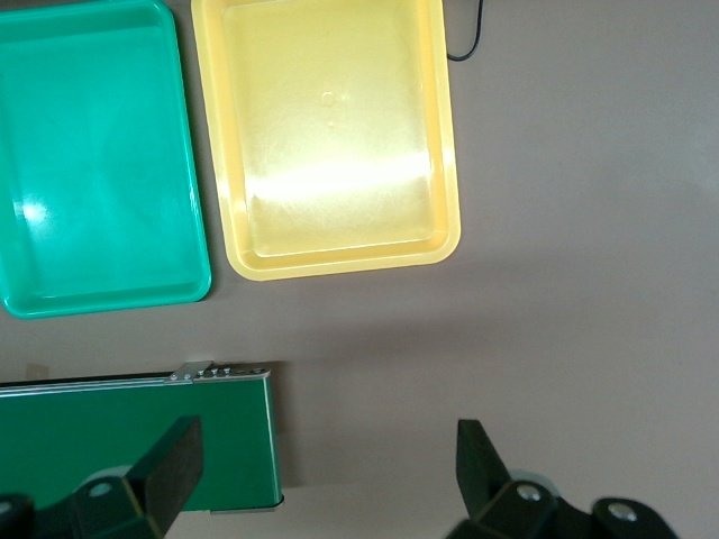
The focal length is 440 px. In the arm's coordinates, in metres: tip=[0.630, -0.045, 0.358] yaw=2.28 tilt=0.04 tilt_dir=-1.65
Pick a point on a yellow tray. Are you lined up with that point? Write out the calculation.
Yellow tray: pixel (328, 90)
Where the gripper would land: (358, 293)
Offset right in the picture ≈ -0.031 m
Offset up in the picture ≈ 0.235 m
Picture right, in the arm's axes = (cos(yaw), sin(yaw)) = (cos(2.28), sin(2.28)) = (-0.651, 0.759)
Picture up, in the arm's axes = (-sin(yaw), cos(yaw)) = (-0.759, -0.651)
Move = offset right × picture right + offset up × picture up = -0.031 × (-0.651, 0.759) + 0.235 × (-0.759, -0.651) = (-0.158, -0.177) m
Target = tip + move = (0.630, -0.045) + (-0.158, -0.177) = (0.472, -0.222) m
Length of the move = √((-0.158)² + (-0.177)²) = 0.237 m
Lined up (within 0.02 m)? 0.237 ≥ 0.02, so no
